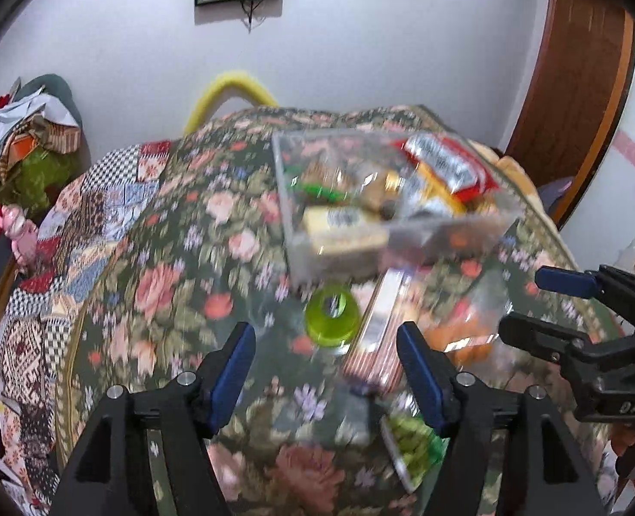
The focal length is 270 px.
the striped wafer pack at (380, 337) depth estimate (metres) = 0.187
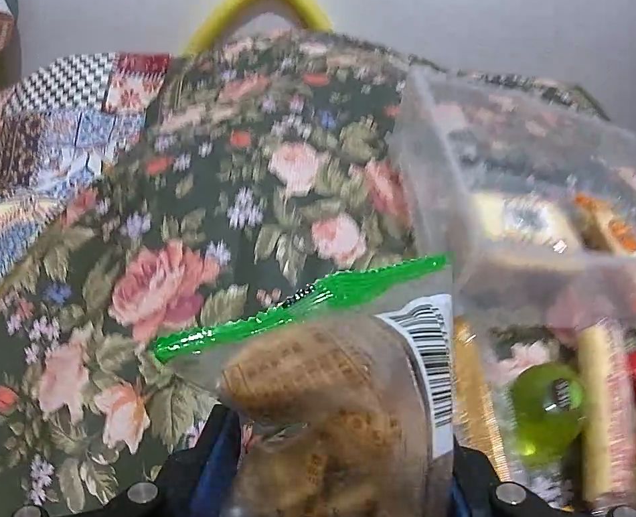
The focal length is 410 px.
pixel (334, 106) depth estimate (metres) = 0.342
